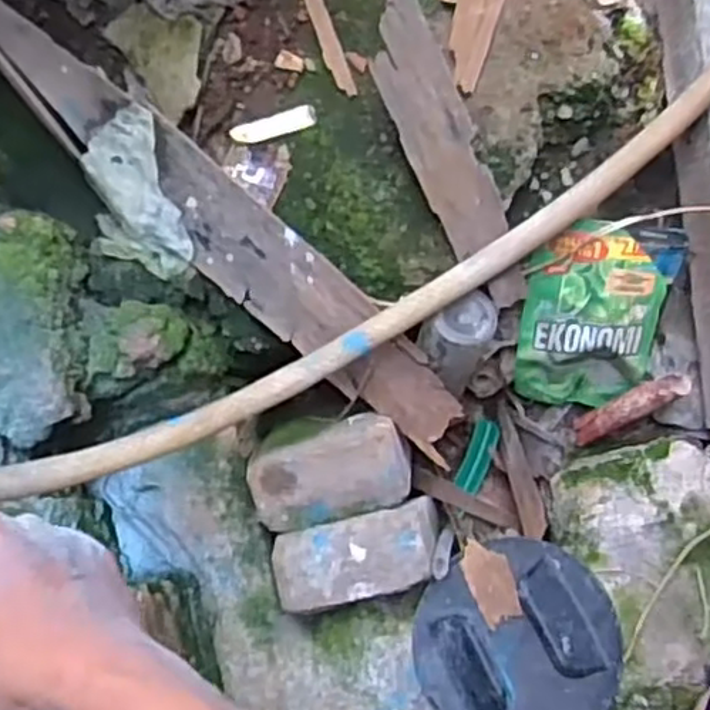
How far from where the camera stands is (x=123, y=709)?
1.108 feet

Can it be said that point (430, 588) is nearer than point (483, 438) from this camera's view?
Yes

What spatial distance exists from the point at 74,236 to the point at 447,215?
9.85 inches

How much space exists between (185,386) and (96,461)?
0.365ft

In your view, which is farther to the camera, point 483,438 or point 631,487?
point 483,438

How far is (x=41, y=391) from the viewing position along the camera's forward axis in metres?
0.550

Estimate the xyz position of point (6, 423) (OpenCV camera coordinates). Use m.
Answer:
(-0.218, 0.044, 0.558)

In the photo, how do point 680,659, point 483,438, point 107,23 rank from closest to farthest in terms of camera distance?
point 680,659 → point 107,23 → point 483,438

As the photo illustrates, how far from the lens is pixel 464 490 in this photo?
0.709 metres

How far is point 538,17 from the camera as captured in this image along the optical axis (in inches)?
22.10

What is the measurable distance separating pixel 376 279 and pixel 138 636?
0.306 m

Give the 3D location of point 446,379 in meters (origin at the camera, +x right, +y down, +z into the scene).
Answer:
(0.067, 0.018, 0.628)

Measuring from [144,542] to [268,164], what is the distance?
0.287 m

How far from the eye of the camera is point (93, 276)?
0.601 m

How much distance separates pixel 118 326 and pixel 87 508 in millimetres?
133

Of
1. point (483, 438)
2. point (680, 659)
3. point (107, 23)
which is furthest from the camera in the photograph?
point (483, 438)

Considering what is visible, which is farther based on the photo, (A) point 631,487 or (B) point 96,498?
(B) point 96,498

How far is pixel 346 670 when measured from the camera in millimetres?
602

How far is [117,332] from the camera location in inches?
23.30

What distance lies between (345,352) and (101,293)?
171mm

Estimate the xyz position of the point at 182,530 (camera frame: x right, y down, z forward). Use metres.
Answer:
(-0.125, 0.128, 0.637)

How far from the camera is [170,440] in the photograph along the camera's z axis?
0.544 metres

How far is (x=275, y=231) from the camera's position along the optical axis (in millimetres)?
596
